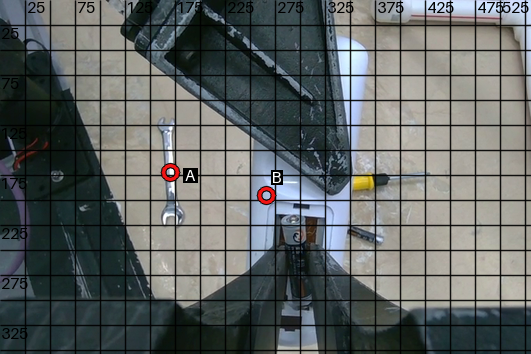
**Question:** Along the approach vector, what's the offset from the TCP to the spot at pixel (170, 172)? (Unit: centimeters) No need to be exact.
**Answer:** 20

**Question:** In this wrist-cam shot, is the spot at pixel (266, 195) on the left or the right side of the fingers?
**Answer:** left

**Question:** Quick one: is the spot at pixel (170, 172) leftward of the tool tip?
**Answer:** Yes

